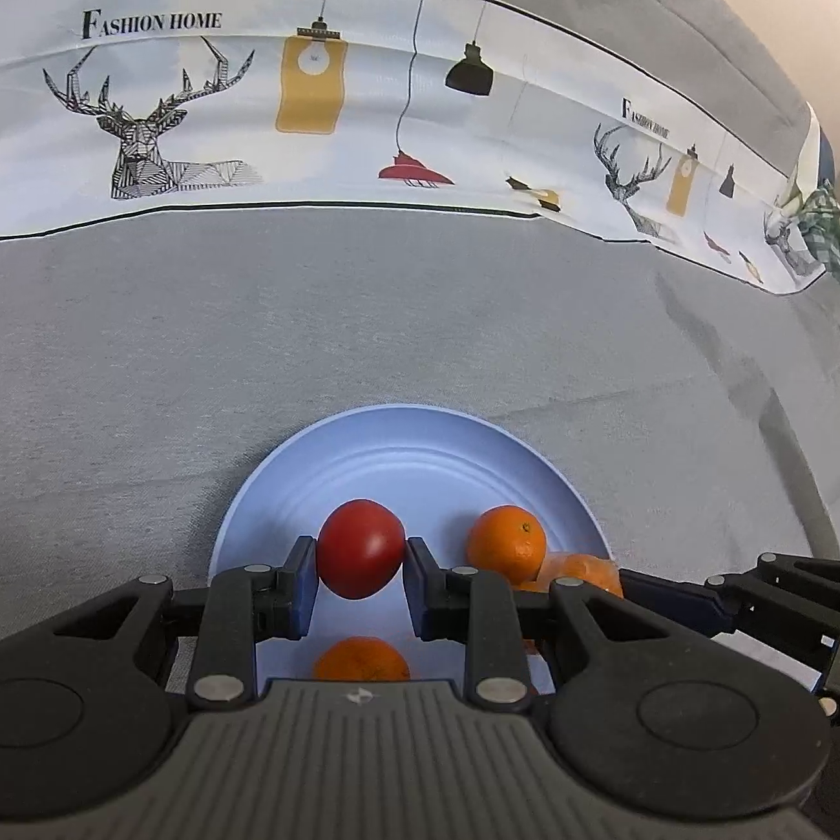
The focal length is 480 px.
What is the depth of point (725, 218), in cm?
65.9
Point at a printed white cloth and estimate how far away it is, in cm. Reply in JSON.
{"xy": [312, 117], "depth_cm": 38.3}
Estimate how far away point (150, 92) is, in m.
0.315
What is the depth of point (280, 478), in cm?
20.8
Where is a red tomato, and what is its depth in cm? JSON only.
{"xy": [360, 550], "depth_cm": 14.1}
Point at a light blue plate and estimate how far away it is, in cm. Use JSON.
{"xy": [409, 440], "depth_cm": 24.1}
